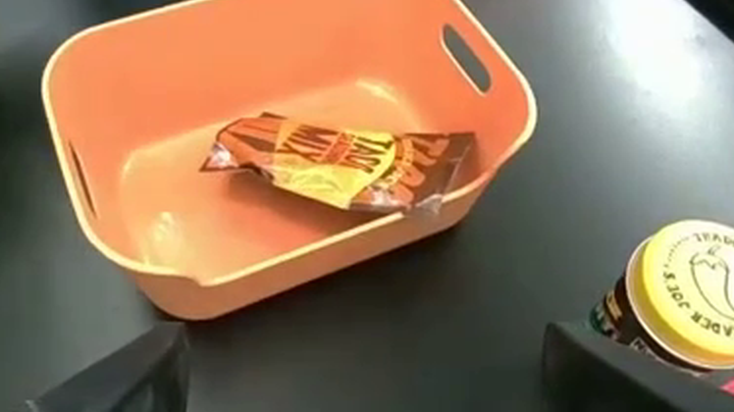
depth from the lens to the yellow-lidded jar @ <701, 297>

8.2 inches

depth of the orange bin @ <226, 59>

13.6 inches

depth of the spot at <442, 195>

11.8 inches

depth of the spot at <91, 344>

11.5 inches

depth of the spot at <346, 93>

15.4 inches

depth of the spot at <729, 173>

15.1 inches

